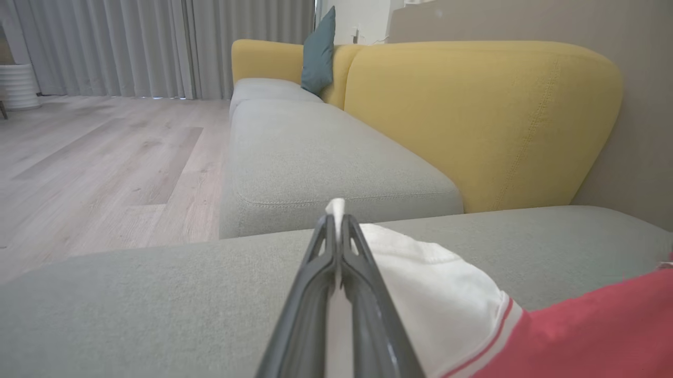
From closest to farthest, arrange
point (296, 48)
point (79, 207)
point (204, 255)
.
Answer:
point (204, 255) → point (79, 207) → point (296, 48)

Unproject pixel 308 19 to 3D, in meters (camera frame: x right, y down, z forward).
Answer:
(-0.338, -2.207, 3.065)

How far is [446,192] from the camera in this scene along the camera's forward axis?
24.15 inches

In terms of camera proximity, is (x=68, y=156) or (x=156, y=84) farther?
(x=156, y=84)

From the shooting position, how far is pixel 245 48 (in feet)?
7.545

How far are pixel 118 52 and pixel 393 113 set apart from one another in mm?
3287

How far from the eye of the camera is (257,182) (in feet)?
1.695

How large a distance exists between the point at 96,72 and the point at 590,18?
395.1 centimetres

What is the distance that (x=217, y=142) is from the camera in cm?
175.0

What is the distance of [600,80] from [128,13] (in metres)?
3.751

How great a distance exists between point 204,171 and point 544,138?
1.376 m

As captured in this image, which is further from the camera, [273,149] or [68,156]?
[68,156]

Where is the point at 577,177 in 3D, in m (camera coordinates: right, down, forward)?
(0.615, -0.059, 0.631)

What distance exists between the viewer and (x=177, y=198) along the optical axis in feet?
3.534

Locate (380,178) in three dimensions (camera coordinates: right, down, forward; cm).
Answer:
(9.9, -4.9, 57.4)

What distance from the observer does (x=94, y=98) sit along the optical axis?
260.0 centimetres

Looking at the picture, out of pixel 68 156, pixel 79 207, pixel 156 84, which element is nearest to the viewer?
pixel 79 207

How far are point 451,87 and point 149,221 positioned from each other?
109.4cm

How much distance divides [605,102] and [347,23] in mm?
2152

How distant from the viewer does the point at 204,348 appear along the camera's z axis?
7.55 inches

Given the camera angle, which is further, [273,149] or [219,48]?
[219,48]

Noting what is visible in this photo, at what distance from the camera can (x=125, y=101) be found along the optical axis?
2593mm

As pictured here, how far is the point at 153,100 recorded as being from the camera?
9.123 ft
